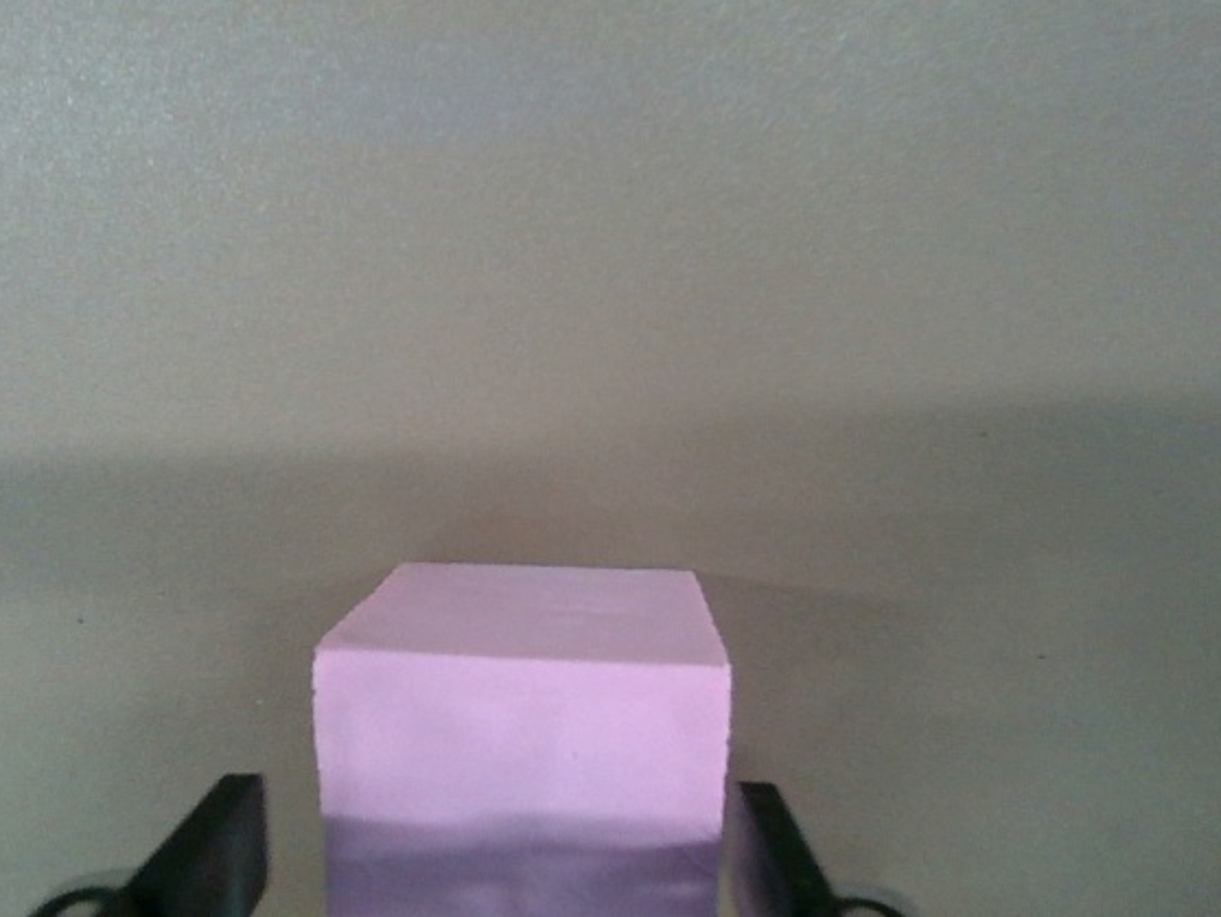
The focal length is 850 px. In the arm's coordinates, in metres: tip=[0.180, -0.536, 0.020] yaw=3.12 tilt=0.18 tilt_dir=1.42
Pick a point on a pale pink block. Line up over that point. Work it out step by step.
Pale pink block: at (519, 723)
Where the gripper would land: (500, 829)
Gap right in the picture ≈ 0.007 m
Gap up in the picture ≈ 0.042 m
Picture right, in the arm's axes = (cos(yaw), sin(yaw)) = (cos(3.12), sin(3.12)) = (-1.000, 0.022)
Picture up, in the arm's axes = (-sin(yaw), cos(yaw)) = (-0.022, -1.000)
Move = gap right · picture right + gap up · picture up = 0.007 · (-1.000, 0.022) + 0.042 · (-0.022, -1.000) = (-0.008, -0.042) m
Goal = tip + move = (0.180, -0.536) + (-0.008, -0.042) = (0.172, -0.578) m
Distance to move = √((-0.008)² + (-0.042)²) = 0.043 m
Already lined up (within 0.02 m)? 0.043 ≥ 0.02, so no
